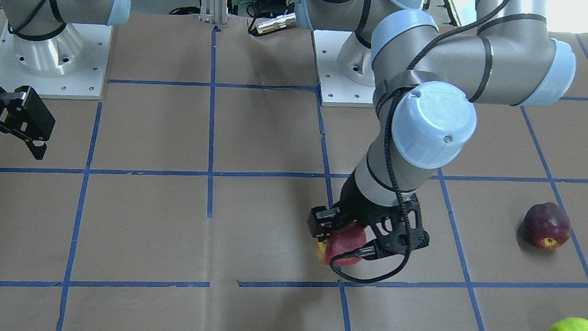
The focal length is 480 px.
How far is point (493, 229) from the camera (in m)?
0.94
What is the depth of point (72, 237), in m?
0.89
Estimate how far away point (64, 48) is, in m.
1.04
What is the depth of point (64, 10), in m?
0.93
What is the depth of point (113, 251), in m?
0.88
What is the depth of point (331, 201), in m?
0.95
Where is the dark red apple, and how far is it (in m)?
(546, 225), 0.872 m
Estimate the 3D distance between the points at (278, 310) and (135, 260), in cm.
27.4
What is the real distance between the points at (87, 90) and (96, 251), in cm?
39.3
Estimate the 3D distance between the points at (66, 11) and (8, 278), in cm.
52.1
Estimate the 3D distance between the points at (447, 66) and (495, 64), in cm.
5.3
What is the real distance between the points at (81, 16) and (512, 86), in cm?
78.5
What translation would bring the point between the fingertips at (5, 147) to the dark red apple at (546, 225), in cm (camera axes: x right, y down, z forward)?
83.9, 10.0, 29.7
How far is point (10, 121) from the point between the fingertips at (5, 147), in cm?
7.7
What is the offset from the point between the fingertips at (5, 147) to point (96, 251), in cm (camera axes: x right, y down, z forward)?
1.6, 14.9, 29.9
